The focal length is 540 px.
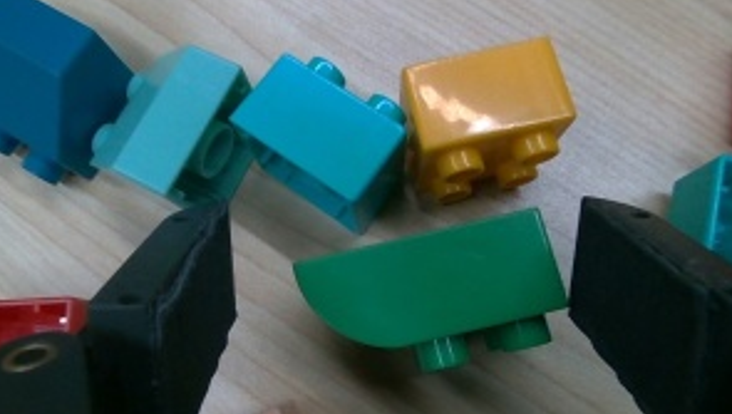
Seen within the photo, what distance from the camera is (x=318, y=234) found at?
133 millimetres

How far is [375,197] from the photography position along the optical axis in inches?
4.65

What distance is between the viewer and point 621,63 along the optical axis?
0.466 ft

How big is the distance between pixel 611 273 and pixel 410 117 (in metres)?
0.05

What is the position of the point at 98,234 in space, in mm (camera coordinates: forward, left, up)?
(134, 68, -7)

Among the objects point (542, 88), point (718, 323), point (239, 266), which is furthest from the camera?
point (239, 266)

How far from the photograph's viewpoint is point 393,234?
0.433 ft

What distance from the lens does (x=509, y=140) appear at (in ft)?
0.36

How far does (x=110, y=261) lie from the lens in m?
0.13

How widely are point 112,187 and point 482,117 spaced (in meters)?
0.09

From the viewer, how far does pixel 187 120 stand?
108 mm

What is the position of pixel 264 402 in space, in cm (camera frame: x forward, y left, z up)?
(12.3, 2.3, -4.5)

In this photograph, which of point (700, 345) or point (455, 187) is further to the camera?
point (455, 187)

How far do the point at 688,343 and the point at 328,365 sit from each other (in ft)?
0.26

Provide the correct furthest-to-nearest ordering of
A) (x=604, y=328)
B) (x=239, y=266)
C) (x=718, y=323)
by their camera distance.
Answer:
(x=239, y=266) > (x=604, y=328) > (x=718, y=323)

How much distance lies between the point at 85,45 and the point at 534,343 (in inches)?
4.33

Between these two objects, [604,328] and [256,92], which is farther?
[256,92]

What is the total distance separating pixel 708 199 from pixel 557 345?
0.04m

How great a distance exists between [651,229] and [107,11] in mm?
148

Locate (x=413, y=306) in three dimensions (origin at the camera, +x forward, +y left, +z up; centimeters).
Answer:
(9.8, -0.8, -1.8)

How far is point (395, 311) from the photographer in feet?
0.32

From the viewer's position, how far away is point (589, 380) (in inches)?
4.83
